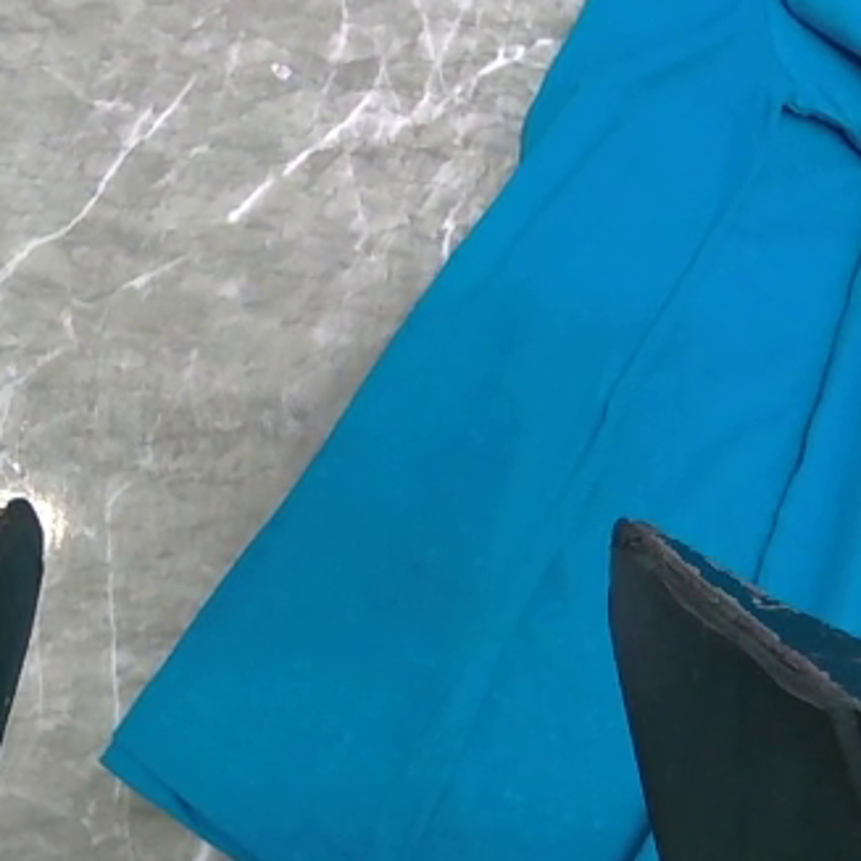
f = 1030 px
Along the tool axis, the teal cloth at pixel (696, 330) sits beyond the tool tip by 21.3cm.
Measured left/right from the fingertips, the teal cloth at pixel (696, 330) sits 13.9cm right.
